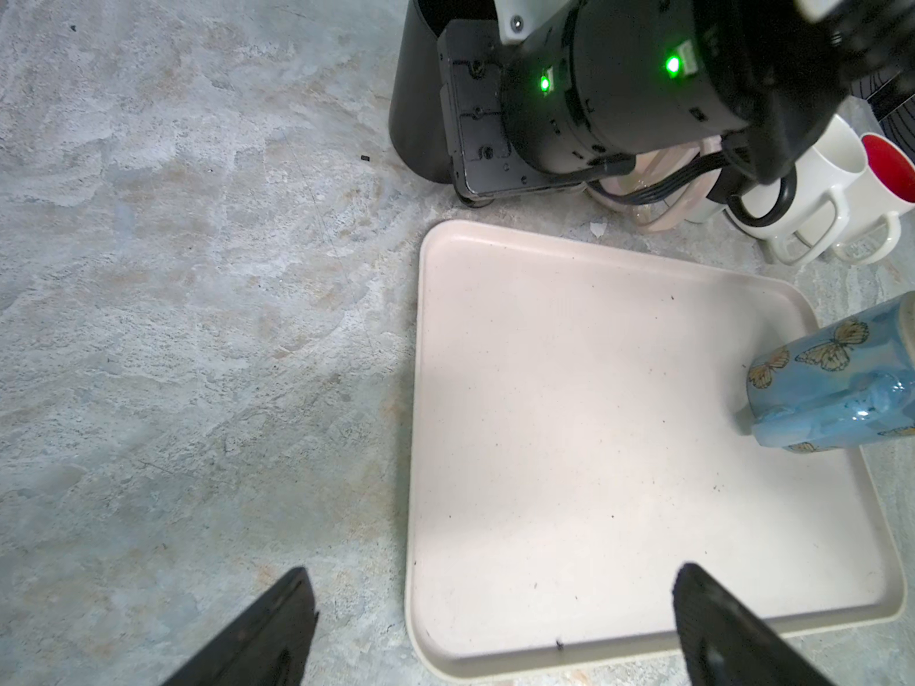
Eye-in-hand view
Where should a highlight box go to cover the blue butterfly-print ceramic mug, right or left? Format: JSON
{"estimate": "right"}
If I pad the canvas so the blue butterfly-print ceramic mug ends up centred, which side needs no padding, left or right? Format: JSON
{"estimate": "left"}
